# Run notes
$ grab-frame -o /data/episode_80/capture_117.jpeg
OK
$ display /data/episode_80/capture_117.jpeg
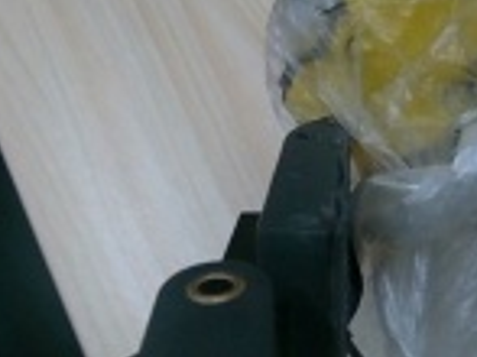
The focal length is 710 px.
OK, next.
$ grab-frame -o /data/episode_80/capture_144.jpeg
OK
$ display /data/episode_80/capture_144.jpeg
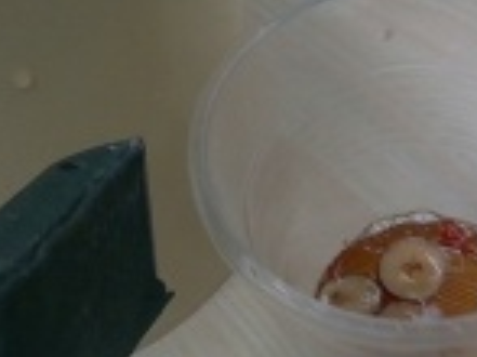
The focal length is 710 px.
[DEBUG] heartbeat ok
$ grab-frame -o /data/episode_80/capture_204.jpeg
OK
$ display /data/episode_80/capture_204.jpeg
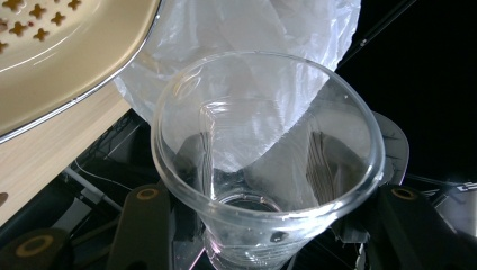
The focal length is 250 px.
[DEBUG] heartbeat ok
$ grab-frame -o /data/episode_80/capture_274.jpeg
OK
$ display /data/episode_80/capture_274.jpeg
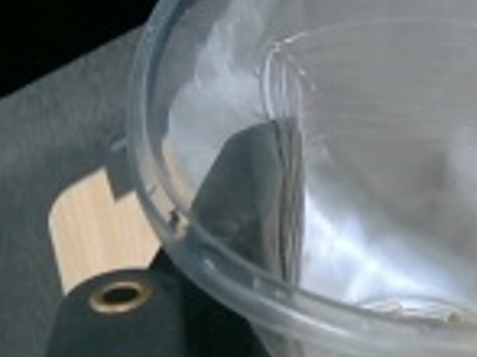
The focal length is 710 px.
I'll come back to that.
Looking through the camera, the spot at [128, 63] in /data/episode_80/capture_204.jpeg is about fifteen centimetres away.
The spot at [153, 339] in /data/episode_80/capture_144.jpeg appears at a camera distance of twenty centimetres.
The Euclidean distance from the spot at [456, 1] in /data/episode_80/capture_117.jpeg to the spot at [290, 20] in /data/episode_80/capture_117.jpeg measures three centimetres.
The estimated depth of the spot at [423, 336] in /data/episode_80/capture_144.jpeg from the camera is nine centimetres.
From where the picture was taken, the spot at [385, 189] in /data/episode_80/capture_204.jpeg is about seven centimetres away.
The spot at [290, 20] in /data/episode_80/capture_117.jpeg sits twelve centimetres from the camera.
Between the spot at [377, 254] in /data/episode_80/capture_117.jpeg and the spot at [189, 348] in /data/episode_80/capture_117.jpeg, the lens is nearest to the spot at [189, 348] in /data/episode_80/capture_117.jpeg.
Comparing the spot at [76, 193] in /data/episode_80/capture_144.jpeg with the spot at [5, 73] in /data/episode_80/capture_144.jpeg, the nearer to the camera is the spot at [76, 193] in /data/episode_80/capture_144.jpeg.
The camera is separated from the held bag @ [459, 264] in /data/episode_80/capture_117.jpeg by nine centimetres.
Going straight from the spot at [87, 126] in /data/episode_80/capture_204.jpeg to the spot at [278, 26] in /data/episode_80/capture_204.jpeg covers thirty-seven centimetres.
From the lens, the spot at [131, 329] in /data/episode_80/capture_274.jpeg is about seven centimetres away.
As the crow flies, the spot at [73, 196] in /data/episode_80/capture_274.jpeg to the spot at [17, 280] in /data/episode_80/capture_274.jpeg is eighty-nine centimetres.
